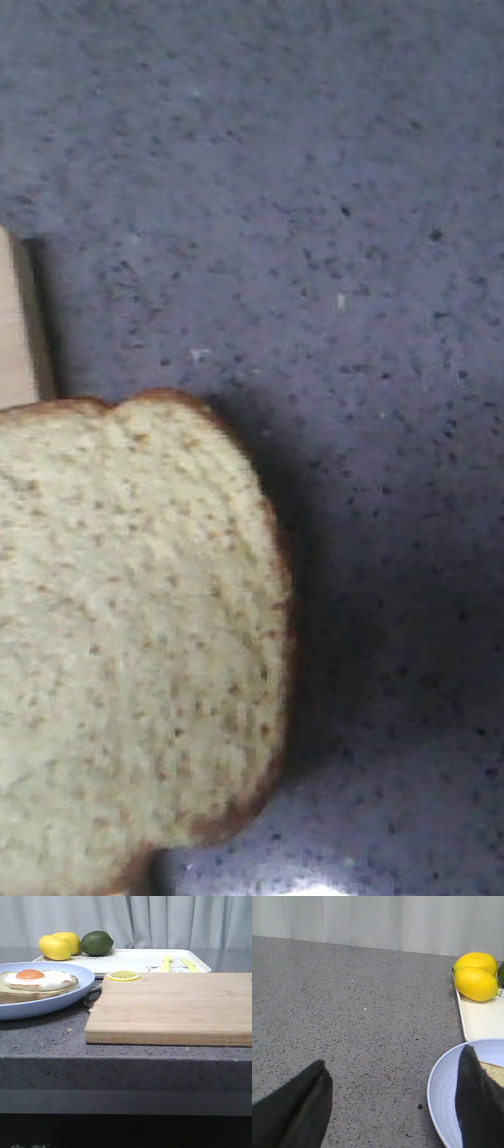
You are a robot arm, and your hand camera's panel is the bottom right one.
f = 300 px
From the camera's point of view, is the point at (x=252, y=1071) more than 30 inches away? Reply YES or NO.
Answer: NO
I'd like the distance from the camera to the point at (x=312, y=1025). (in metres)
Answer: It's roughly 0.464 metres from the lens.
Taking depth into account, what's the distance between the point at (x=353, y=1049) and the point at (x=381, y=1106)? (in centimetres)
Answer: About 10.4 centimetres apart.
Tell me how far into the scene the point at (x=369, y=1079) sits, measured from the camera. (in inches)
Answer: 14.7 inches from the camera.
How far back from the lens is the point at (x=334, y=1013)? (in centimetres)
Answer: 49.2 centimetres, roughly.
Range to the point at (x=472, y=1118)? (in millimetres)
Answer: The point at (x=472, y=1118) sits about 101 millimetres away.
